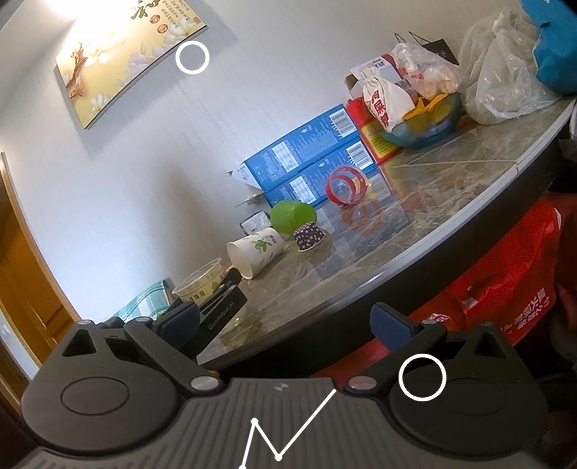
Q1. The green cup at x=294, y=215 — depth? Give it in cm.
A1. 49.0 cm.

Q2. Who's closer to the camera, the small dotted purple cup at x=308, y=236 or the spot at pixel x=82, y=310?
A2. The small dotted purple cup at x=308, y=236.

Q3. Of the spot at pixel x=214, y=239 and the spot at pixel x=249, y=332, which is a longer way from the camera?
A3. The spot at pixel x=214, y=239.

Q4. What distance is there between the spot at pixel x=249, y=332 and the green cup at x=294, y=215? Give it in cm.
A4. 26.8 cm.

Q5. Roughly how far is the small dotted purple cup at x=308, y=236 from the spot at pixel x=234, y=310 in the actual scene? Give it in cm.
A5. 19.8 cm.

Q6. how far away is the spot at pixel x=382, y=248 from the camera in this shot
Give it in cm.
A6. 26.1 cm.

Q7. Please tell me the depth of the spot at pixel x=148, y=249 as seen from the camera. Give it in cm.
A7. 102.8 cm.

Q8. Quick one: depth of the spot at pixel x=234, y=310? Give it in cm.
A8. 24.4 cm.

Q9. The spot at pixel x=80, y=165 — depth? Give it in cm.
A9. 94.2 cm.

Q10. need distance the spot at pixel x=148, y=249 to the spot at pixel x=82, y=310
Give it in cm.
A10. 61.3 cm.

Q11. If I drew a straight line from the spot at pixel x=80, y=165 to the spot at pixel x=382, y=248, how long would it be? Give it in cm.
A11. 129.2 cm.

